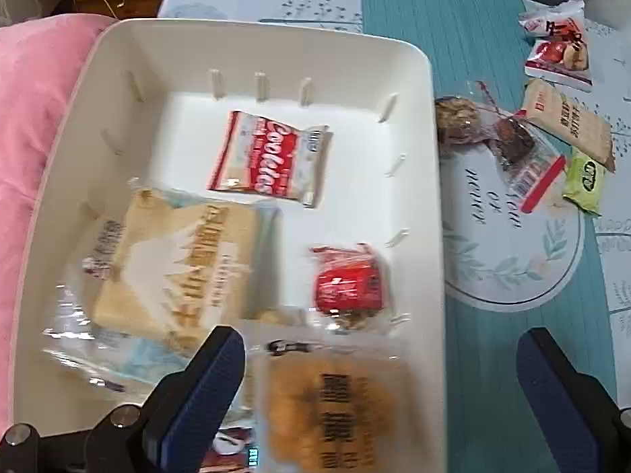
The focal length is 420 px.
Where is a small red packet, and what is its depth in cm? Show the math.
Position in the image: (347, 282)
Edge pixels: (313, 289), (385, 285)
Size in pixels = √((385 − 313)² + (289 − 285)²) = 72 px
Real size ≈ 4.8 cm
Distance from the camera = focal length × real size ÷ size in pixels = 420 × 4.8 ÷ 72 = 28.0 cm
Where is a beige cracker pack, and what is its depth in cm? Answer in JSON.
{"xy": [175, 267], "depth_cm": 23.6}
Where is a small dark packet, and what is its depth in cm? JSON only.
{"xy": [231, 448], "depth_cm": 23.0}
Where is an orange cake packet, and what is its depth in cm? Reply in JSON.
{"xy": [331, 420], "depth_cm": 19.9}
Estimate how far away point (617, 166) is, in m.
0.428
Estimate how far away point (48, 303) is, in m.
0.193
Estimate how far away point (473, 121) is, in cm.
35.2
